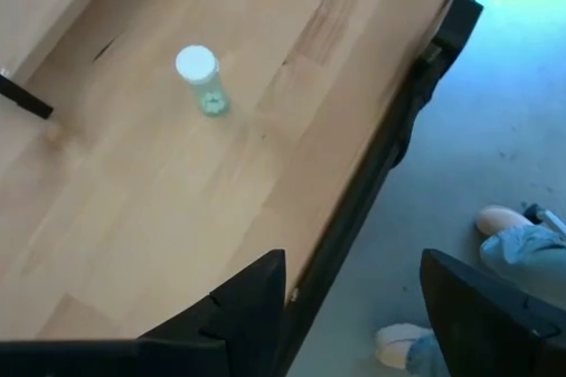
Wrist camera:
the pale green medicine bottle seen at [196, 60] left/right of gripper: left
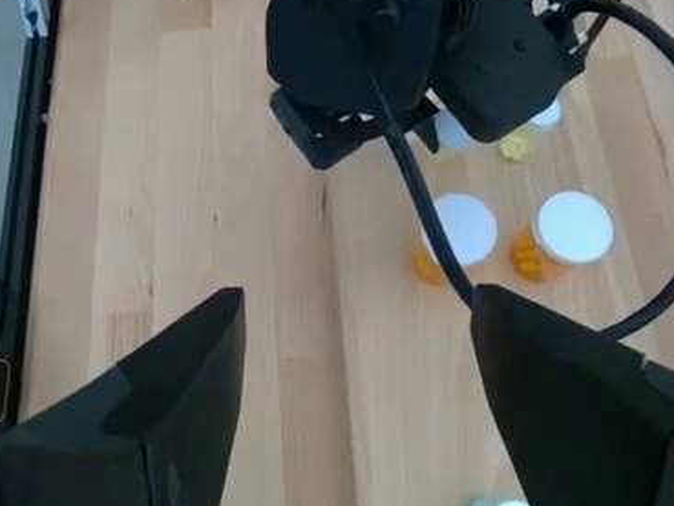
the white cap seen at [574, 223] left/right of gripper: right
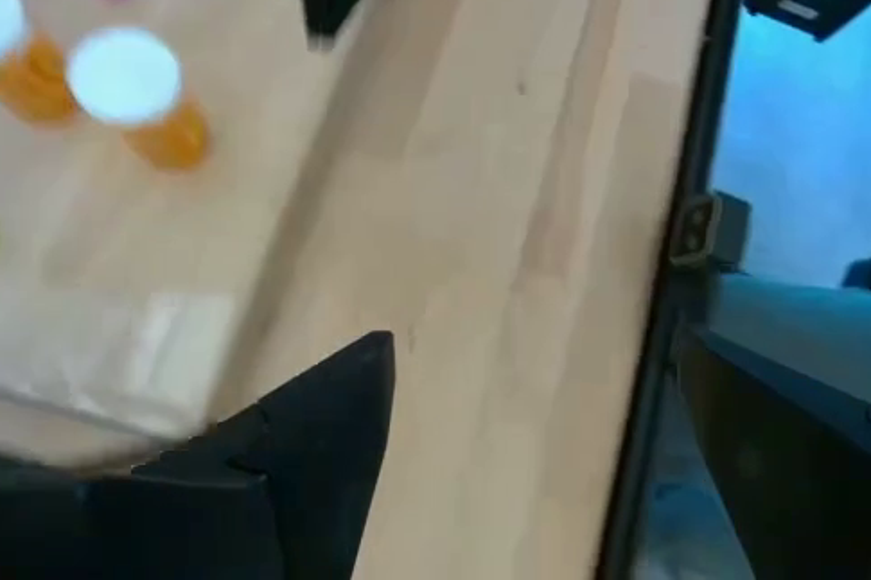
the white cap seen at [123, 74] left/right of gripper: left
